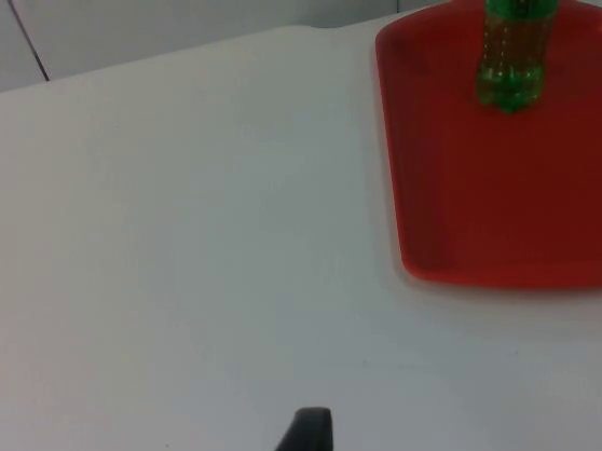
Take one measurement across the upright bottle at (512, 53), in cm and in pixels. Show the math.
Real size ≈ 5.4 cm
Edge pixels: (482, 51), (544, 57)
Size in pixels = √((544 − 482)² + (57 − 51)²) = 62 px
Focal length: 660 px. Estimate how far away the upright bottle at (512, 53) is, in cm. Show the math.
Depth = focal length × real size / size in pixels = 660 × 5.4 / 62 = 57.5 cm
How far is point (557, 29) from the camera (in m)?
0.69
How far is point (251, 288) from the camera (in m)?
0.50
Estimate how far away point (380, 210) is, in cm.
54.7
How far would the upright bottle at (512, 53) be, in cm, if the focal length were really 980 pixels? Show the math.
Depth = focal length × real size / size in pixels = 980 × 5.4 / 62 = 85.4 cm
